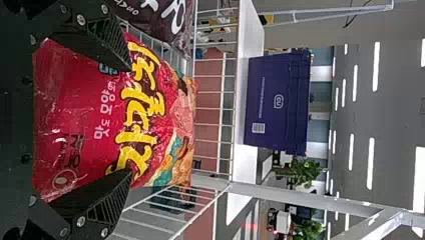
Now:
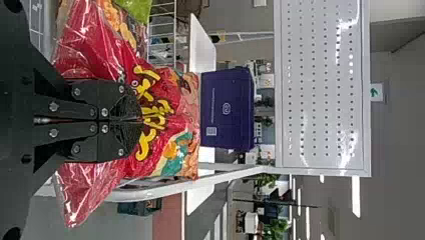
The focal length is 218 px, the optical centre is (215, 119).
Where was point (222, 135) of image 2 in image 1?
[271, 133]
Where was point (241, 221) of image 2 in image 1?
[272, 219]
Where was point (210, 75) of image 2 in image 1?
[260, 61]
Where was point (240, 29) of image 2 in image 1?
[291, 10]
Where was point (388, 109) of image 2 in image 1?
out of view
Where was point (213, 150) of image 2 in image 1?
[255, 149]
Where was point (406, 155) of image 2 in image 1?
out of view
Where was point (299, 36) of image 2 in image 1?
out of view
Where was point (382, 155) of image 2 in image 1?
out of view
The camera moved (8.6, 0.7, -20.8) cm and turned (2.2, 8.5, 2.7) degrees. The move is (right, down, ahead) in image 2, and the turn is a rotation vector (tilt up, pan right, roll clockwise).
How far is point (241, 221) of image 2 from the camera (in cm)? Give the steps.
Same point in image 1: (272, 219)
Lens distortion: small
Without the rotation = (272, 219) rotated by (-2.2, -8.5, -2.7) degrees = (244, 224)
Disparity in x = 244 - 241 = 3 px, too small to triangulate
Depth by eye: about 737.4 cm
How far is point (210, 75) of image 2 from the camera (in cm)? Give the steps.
Same point in image 1: (260, 61)
Lens distortion: small
Without the rotation = (260, 61) rotated by (-2.2, -8.5, -2.7) degrees = (224, 70)
Disparity in x = 224 - 210 = 14 px
Pixels from centre = 224 - 215 = 9 px
Depth = (focal length * move right - pixels from centre * move ahead) / disparity = (218 * 8.6 - 9 * (-20.8)) / 14 = (1874.8 - (-187.2)) / 14 = 2062 / 14 = 147.3 cm
